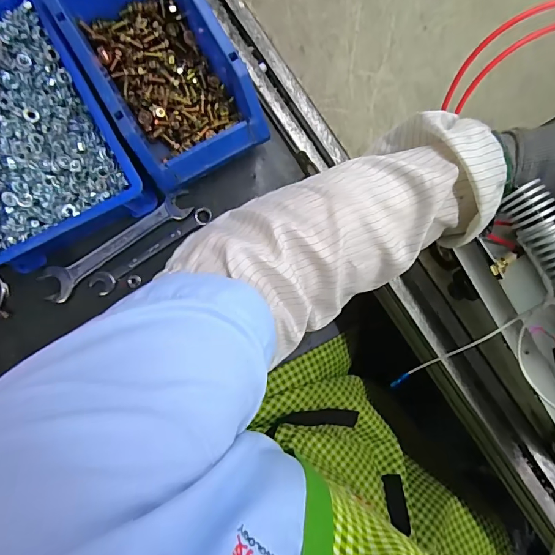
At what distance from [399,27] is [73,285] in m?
0.422

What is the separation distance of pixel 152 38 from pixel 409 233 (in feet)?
1.005

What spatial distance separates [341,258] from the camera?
0.265 metres

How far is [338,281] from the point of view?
0.898 feet

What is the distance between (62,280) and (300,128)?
27.4 cm

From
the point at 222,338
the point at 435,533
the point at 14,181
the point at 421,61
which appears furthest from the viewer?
the point at 435,533

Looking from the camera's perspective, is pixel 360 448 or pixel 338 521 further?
pixel 360 448

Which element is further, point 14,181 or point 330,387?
point 330,387

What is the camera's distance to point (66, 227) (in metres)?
0.335

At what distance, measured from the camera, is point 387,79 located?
16.71 inches

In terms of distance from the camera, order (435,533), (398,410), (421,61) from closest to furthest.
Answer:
(421,61) < (435,533) < (398,410)

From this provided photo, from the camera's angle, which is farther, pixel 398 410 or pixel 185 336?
pixel 398 410

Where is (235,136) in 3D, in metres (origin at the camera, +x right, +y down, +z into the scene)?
(-0.036, -0.126, 0.369)

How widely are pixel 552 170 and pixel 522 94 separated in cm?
21.3

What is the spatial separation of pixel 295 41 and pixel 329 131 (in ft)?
0.323

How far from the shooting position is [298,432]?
0.498 meters

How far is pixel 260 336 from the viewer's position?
0.219m

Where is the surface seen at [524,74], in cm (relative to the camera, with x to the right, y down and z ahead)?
(27.3, -22.2, 43.2)

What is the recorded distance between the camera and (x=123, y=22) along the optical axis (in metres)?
0.387

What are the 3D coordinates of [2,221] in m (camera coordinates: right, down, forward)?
(-0.224, -0.046, 0.350)

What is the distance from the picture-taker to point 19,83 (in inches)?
14.20

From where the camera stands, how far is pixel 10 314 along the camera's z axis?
0.389 metres

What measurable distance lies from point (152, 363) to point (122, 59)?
1.107ft
